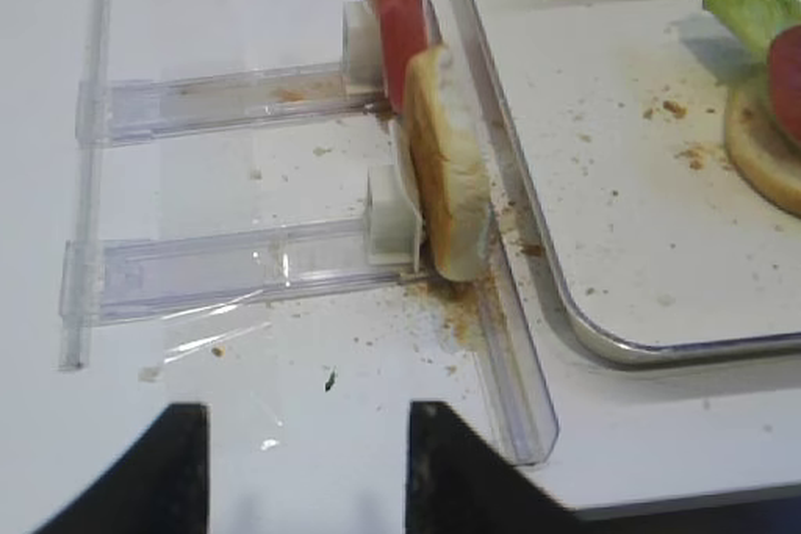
Getting the TCP in line with the tomato slice at <399, 2> takes 1.6 inches right and 2.4 inches up.
Projected onto the approach axis, the distance from the fingertips to the tomato slice at <399, 2> comes to 9.3 inches.
